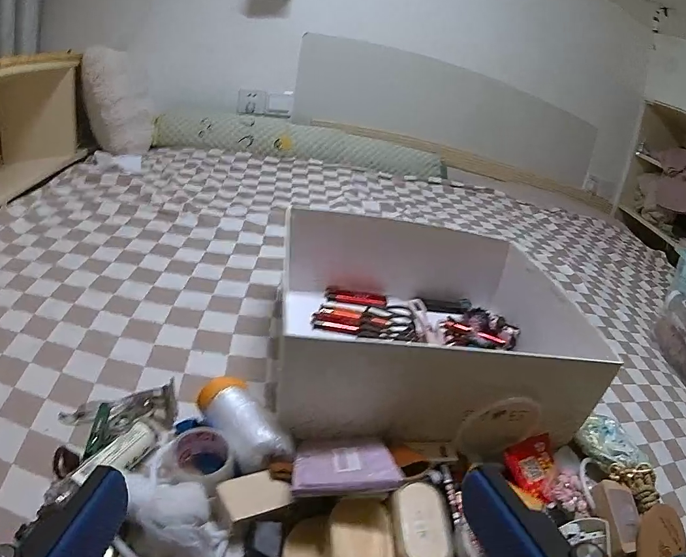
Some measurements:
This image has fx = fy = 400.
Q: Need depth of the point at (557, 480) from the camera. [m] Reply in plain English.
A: The camera is separated from the point at (557, 480) by 0.295 m.
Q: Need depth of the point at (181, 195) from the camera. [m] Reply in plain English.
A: The camera is separated from the point at (181, 195) by 0.731 m.
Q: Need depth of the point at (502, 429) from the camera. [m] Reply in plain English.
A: The camera is separated from the point at (502, 429) by 0.312 m.
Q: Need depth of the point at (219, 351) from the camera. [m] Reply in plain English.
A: The camera is separated from the point at (219, 351) by 0.392 m.
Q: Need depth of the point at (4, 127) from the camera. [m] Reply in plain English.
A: The camera is separated from the point at (4, 127) by 0.743 m.
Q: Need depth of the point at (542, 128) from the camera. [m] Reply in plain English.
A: The camera is separated from the point at (542, 128) by 1.318 m.
